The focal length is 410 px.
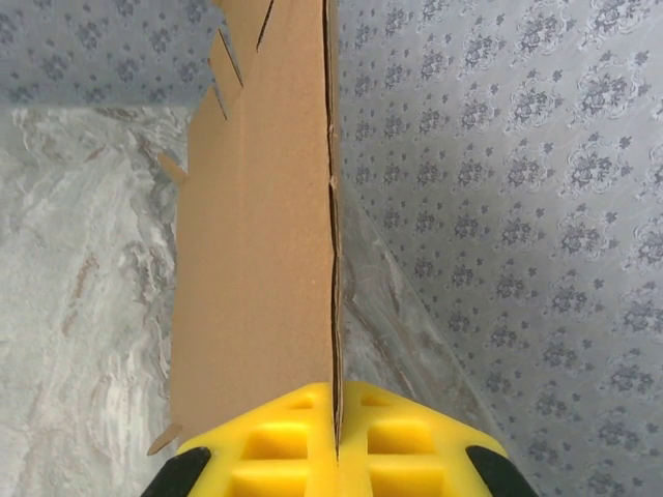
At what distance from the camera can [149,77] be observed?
796 mm

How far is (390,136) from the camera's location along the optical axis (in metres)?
0.753

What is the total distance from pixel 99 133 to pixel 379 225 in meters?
0.538

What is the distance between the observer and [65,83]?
730mm

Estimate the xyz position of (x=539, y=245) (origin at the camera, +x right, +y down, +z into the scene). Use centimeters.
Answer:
(28.9, -0.4, 56.4)

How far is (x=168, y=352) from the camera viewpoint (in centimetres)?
53.7

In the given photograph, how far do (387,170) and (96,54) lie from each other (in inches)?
22.20

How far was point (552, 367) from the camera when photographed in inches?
22.95

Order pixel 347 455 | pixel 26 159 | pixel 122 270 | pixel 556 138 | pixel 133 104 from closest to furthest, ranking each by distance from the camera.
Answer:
pixel 347 455, pixel 556 138, pixel 122 270, pixel 26 159, pixel 133 104

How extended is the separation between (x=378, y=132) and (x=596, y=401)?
1.831 feet

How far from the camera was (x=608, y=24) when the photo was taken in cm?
44.7

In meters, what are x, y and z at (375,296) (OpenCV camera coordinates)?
(0.075, 0.084, 0.718)

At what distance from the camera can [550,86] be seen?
1.668ft

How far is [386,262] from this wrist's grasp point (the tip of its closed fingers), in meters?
0.688

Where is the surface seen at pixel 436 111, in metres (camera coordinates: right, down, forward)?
(0.169, -0.225, 0.657)

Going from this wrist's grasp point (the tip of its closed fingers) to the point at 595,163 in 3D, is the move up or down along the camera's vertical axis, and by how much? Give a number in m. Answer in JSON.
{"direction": "up", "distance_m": 0.140}

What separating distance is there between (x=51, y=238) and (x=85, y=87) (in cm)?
35.2

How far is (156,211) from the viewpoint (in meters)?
0.650

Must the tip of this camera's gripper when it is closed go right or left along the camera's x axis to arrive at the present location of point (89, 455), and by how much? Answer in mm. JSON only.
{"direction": "left", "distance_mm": 271}

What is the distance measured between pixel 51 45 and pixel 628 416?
102.4cm

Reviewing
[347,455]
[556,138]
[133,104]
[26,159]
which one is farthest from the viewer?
[133,104]

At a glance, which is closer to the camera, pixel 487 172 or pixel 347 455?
pixel 347 455

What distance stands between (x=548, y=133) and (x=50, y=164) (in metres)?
0.730

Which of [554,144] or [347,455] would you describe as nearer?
[347,455]

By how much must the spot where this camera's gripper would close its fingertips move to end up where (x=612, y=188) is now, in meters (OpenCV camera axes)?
(0.332, -0.107, 0.383)

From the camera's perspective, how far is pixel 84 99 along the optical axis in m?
0.771

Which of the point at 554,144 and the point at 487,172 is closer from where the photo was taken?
the point at 554,144
